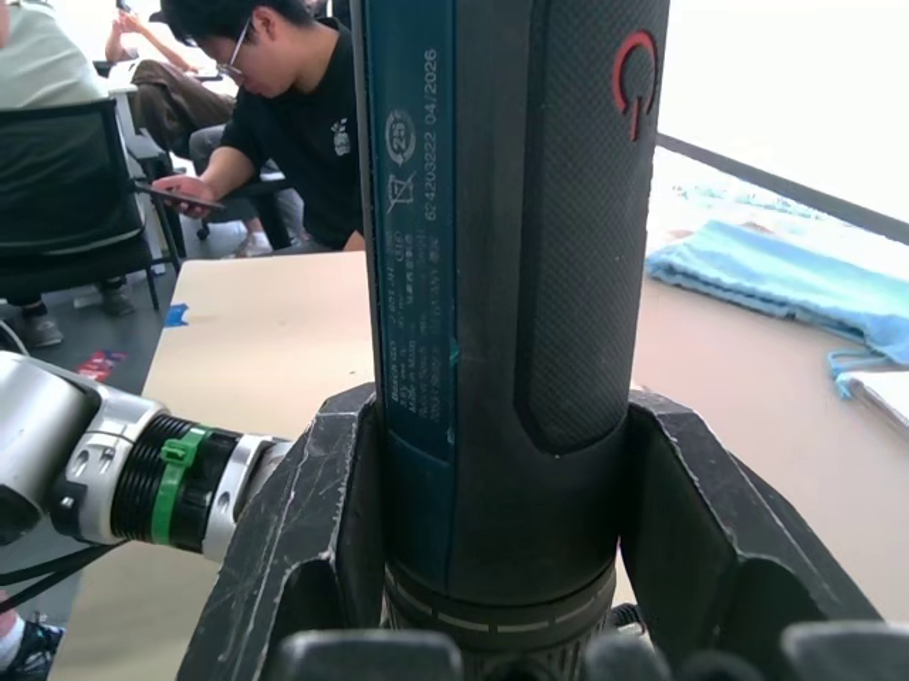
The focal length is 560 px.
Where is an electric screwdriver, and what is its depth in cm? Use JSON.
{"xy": [509, 109], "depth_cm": 5.7}
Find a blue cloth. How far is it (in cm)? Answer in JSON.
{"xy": [777, 277], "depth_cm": 61.8}
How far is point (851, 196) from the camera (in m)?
0.808
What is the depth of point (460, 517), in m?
0.073
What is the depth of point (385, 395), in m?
0.075
